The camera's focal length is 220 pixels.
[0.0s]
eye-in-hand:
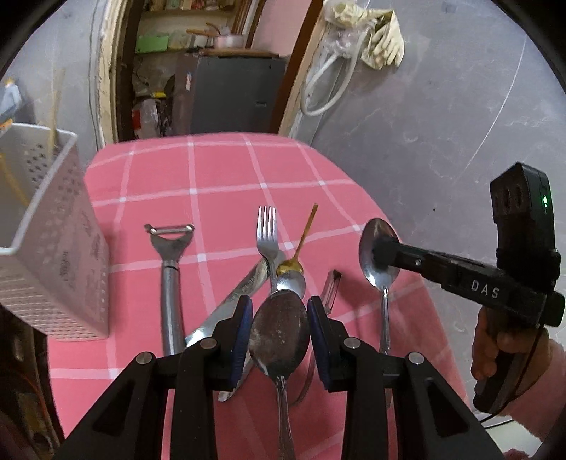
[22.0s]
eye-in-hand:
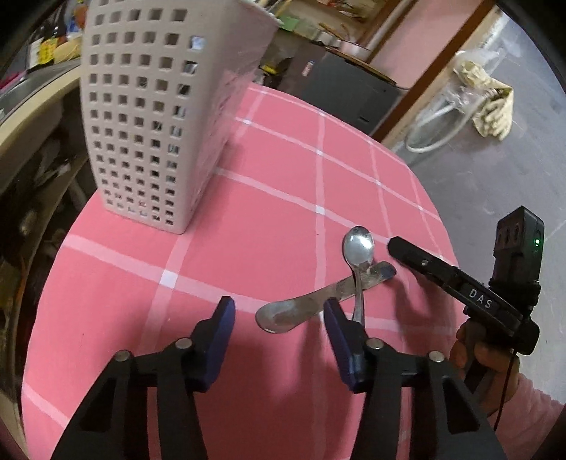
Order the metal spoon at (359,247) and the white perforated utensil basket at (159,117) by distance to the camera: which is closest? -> The white perforated utensil basket
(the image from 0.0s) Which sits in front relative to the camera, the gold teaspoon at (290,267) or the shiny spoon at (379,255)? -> The shiny spoon
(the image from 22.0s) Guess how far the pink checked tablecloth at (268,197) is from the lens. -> Roughly 18.0 centimeters
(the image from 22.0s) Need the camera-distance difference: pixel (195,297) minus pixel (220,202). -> Roughly -4.4 centimeters
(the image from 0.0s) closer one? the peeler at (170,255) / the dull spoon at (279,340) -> The dull spoon
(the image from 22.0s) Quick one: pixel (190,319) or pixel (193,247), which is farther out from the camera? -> Pixel (193,247)
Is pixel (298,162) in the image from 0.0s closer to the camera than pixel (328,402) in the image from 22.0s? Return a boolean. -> False
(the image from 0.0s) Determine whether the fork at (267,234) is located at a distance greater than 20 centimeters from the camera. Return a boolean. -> True
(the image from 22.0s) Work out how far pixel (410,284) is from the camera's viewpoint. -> Roughly 19.7 centimeters
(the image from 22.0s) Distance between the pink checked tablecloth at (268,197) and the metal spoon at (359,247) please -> Roughly 9.0 centimeters
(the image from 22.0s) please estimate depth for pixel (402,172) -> Roughly 33.7 centimeters
